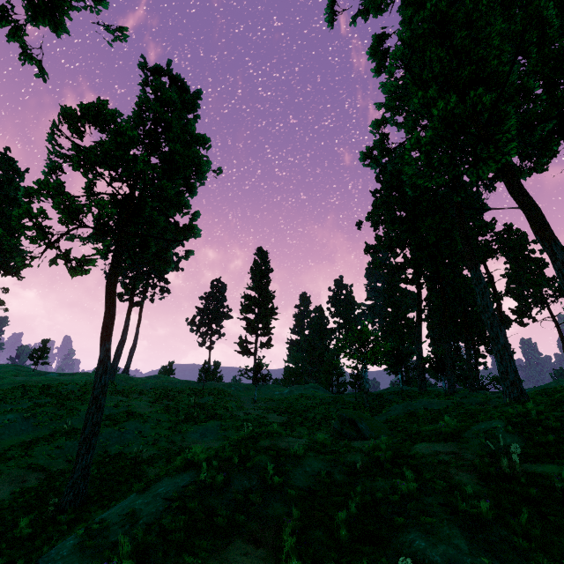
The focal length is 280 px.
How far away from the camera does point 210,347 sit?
174 feet

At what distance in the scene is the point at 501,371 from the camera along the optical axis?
17.2 m

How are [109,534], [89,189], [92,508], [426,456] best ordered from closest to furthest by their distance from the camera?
[109,534] < [426,456] < [92,508] < [89,189]

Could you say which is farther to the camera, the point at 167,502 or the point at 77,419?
the point at 77,419

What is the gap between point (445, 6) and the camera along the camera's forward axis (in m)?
10.4

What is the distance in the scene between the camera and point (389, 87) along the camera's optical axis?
1262 cm

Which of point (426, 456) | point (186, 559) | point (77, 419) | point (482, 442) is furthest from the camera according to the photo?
point (77, 419)

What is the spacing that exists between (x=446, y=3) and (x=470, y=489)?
1543 cm

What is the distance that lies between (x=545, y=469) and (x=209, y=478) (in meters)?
8.24

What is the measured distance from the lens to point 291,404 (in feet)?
107

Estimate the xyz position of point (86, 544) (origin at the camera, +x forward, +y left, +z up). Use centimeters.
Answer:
(616, 426, -573)

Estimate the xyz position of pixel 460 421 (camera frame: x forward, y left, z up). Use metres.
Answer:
(14.13, -8.94, -7.00)

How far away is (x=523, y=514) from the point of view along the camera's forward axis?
4.91 meters

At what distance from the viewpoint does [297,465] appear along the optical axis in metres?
8.43

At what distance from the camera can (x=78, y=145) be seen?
13.3 m

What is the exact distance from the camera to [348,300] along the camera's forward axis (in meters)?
62.9

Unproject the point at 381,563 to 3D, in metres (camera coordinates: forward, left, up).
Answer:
(4.79, -1.68, -4.78)

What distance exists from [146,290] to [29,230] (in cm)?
4260

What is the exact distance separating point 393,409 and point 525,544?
18.1 meters

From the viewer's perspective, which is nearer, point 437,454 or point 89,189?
point 437,454

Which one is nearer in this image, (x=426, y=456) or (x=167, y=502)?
(x=167, y=502)

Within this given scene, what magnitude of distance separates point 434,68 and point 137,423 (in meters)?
26.0

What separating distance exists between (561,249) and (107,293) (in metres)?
17.1
